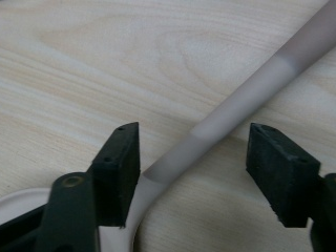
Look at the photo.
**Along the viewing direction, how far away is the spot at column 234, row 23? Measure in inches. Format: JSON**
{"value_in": 4.8}

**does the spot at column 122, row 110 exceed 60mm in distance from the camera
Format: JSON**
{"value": true}

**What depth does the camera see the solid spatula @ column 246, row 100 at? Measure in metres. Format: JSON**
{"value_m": 0.099}

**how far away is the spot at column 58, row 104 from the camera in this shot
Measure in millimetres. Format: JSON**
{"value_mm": 137}

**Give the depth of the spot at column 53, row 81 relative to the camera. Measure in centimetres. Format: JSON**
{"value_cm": 13.8}

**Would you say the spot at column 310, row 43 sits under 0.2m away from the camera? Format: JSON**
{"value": true}

